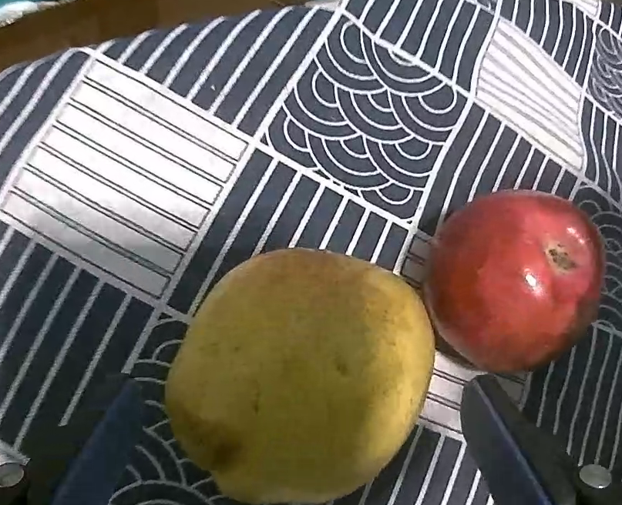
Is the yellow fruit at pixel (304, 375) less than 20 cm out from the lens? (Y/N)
Y
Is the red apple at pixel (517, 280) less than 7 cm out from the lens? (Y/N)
N
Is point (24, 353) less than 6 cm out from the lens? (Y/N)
N
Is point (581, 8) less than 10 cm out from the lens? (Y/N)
N
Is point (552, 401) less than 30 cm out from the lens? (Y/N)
Y
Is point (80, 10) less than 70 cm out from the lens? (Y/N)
Y
